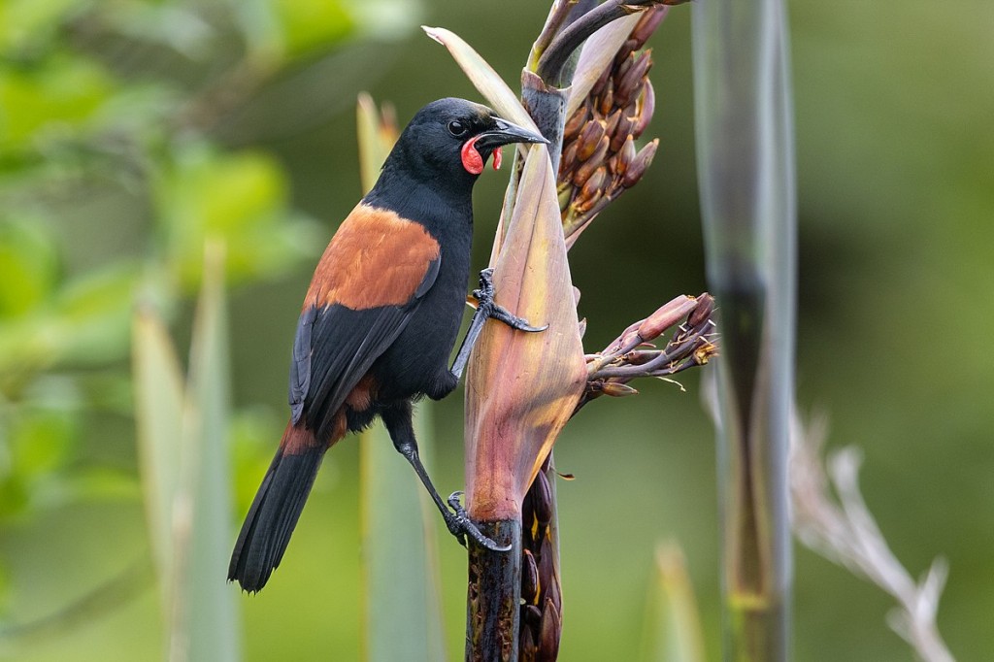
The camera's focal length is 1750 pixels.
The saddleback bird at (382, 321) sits 80.8 centimetres from the camera.
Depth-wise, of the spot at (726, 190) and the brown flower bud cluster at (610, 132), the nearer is the spot at (726, 190).
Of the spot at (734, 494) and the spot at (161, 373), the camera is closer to the spot at (734, 494).
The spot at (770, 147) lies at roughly 59.8 centimetres from the camera.
